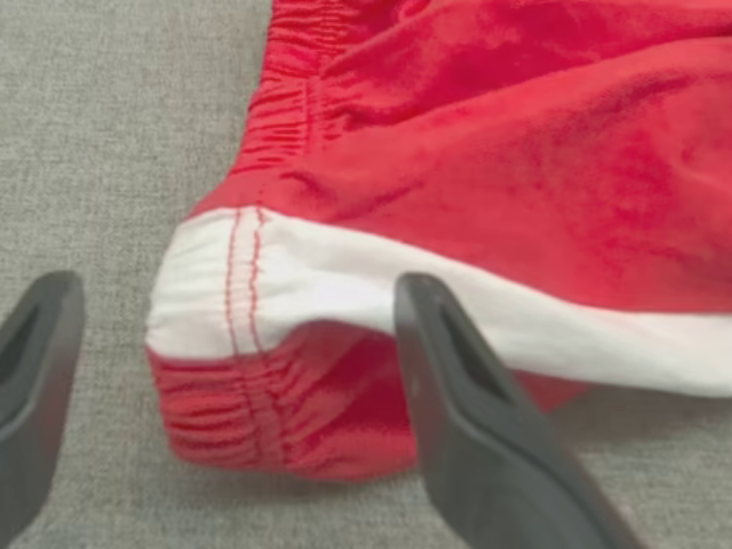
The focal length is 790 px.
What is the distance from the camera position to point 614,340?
138 millimetres

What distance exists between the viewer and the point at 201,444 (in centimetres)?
12.3

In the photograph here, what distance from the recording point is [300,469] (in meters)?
0.13

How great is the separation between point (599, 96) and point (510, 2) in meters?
0.03

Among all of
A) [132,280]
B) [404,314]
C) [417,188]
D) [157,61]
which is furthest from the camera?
[157,61]

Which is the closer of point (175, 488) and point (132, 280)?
point (175, 488)

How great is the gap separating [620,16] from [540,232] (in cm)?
5.4

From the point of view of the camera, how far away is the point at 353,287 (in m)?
0.12

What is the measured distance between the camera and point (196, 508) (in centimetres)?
14.1

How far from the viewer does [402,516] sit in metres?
0.15

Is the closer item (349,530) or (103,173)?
(349,530)

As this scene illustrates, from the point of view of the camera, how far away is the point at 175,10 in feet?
0.76

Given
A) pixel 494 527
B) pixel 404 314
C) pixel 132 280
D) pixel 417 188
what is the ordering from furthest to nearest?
1. pixel 132 280
2. pixel 417 188
3. pixel 404 314
4. pixel 494 527

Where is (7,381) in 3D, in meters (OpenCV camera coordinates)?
(-0.039, 0.012, 0.080)

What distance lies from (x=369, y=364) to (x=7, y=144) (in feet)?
0.38

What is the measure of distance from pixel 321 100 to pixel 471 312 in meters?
0.06

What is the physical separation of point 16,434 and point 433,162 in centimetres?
8.1

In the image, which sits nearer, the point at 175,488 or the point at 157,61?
the point at 175,488

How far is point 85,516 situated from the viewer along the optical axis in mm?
136

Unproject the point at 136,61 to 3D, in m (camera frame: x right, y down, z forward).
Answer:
(-0.064, -0.061, 0.213)

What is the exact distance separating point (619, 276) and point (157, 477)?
9.0cm

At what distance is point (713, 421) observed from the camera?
17.4 centimetres

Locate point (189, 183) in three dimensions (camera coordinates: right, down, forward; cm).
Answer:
(-4.2, -2.3, 18.7)
